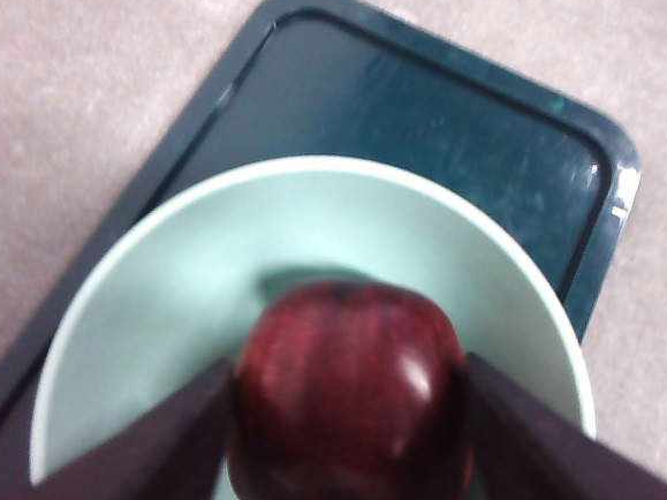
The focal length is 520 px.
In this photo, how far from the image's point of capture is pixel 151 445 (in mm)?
85

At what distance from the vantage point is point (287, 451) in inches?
4.14

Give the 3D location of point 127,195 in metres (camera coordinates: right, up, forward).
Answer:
(-0.074, 0.020, 0.191)

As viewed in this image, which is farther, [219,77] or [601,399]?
[219,77]

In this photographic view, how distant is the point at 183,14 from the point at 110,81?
0.04 meters

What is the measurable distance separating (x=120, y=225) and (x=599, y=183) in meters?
0.18

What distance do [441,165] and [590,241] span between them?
0.06 m

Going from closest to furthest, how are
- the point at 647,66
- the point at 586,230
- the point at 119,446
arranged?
the point at 119,446 → the point at 586,230 → the point at 647,66

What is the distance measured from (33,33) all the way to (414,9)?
0.16 m

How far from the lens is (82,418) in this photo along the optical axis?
130 millimetres

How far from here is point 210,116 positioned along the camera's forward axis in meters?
0.20

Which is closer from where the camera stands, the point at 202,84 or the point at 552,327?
the point at 552,327

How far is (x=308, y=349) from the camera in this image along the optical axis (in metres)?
0.11

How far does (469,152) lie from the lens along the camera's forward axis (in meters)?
0.20

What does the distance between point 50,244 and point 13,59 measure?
3.30 inches

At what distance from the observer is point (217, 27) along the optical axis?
0.724ft

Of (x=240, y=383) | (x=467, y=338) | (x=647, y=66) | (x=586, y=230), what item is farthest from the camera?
(x=647, y=66)

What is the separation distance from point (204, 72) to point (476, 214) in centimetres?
13.6

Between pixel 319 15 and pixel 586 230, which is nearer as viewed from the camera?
pixel 586 230

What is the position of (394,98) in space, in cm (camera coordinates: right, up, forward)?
(2.5, 6.1, 20.9)

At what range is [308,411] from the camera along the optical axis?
0.10m

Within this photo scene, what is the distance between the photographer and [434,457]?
0.341 ft

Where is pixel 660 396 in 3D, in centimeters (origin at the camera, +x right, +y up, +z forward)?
(11.1, -5.0, 17.5)
